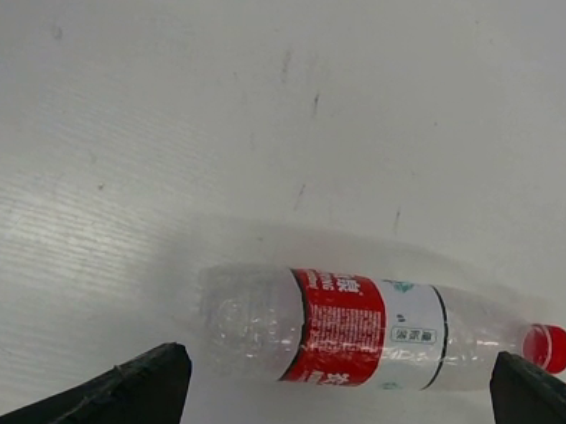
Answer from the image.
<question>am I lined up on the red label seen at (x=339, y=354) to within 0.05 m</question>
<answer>nope</answer>
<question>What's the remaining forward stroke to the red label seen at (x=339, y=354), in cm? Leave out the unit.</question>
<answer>8</answer>
